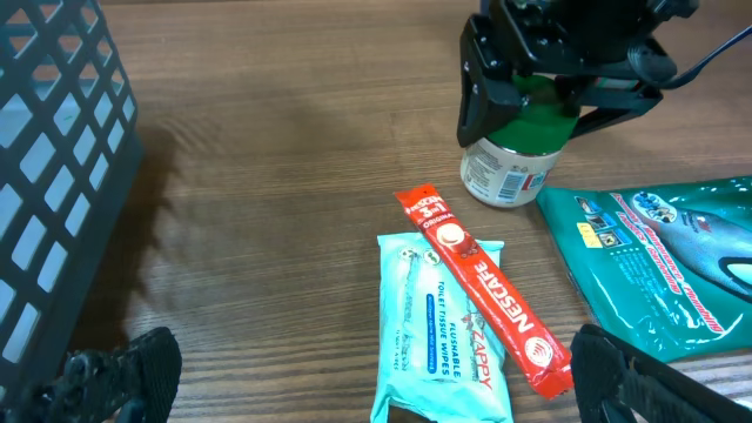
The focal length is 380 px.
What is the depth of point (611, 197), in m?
0.300
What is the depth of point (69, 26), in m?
0.222
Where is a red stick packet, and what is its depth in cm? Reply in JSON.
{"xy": [538, 353], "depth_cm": 19.9}
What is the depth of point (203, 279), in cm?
25.8
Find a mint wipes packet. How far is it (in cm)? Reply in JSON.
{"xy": [442, 381], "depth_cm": 18.8}
